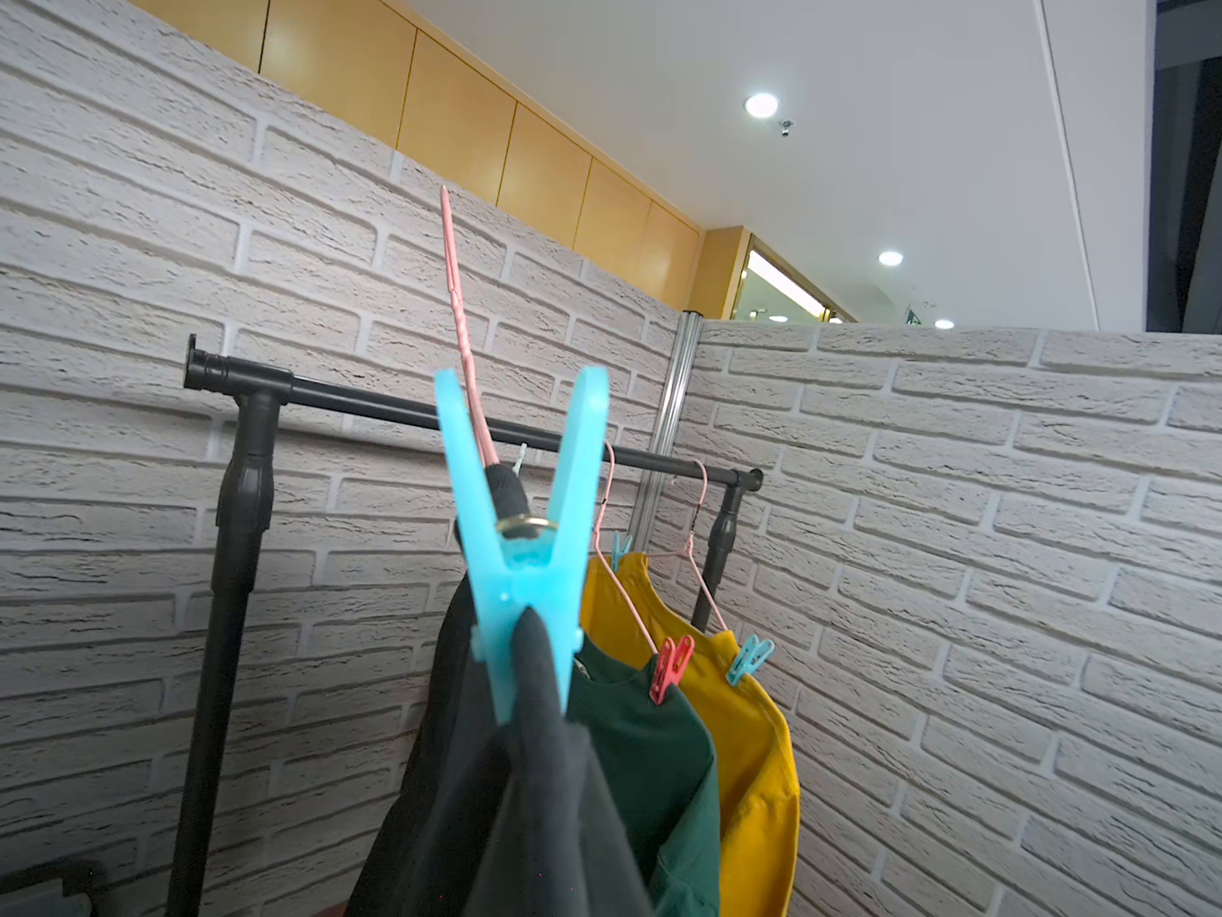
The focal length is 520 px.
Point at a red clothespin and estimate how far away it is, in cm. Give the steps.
Position in the image: (675, 656)
Opposite edges: (655, 703), (682, 638)
Size in pixels = sqrt((682 - 655)^2 + (703 - 638)^2) = 70 px
True size: about 5.4 cm
Distance from the camera = focal length * true size / size in pixels = 520 * 5.4 / 70 = 40.1 cm
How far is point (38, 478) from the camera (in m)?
0.47
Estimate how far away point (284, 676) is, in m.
0.67
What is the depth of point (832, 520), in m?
0.79
